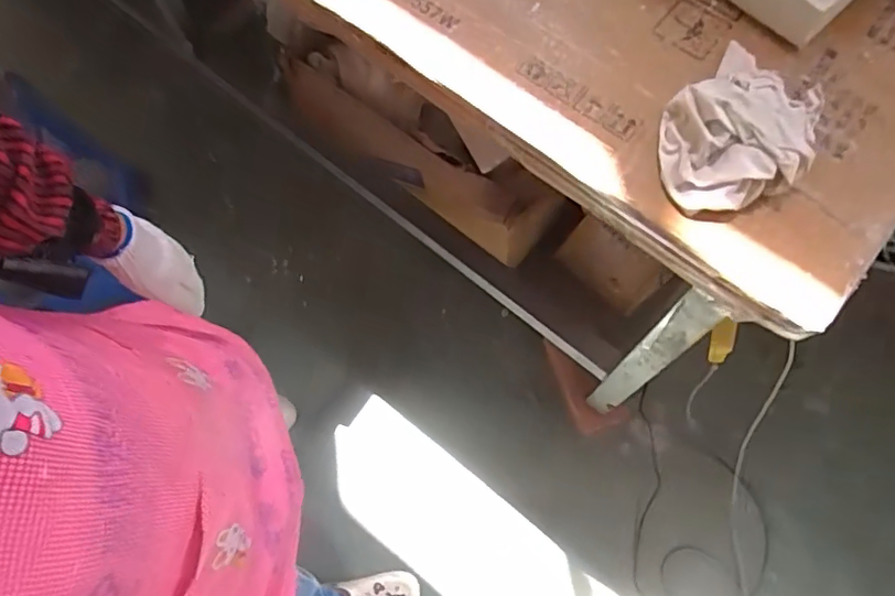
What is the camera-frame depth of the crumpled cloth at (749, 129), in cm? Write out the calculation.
Opposite edges: (734, 41), (734, 214)
True span across the line of sight ~ 16.4 cm
Span in the image = 214 - 41 = 173 px
Focal length ~ 620 px
Depth = focal length * true span / span in the image = 620 * 16.4 / 173 = 58.8 cm
